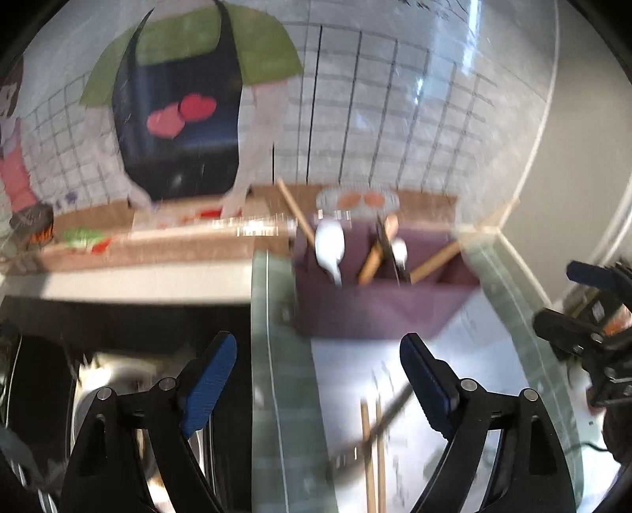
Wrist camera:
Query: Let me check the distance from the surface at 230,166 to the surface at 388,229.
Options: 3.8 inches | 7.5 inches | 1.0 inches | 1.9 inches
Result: 7.5 inches
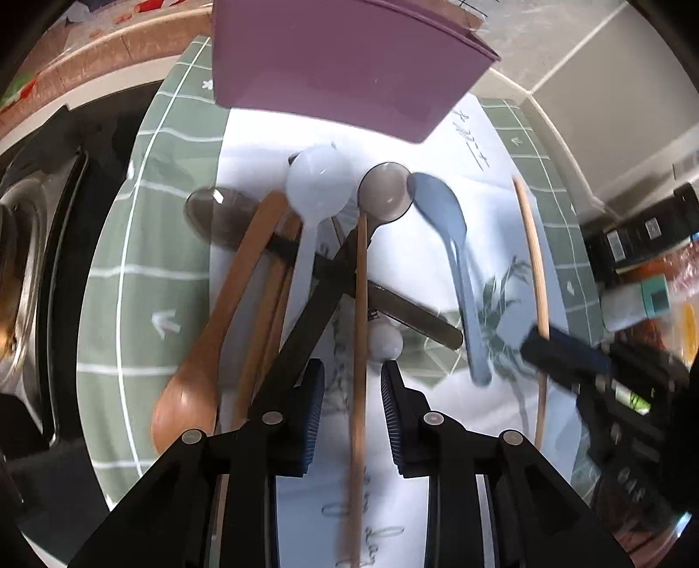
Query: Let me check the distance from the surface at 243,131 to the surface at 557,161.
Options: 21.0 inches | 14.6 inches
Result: 14.6 inches
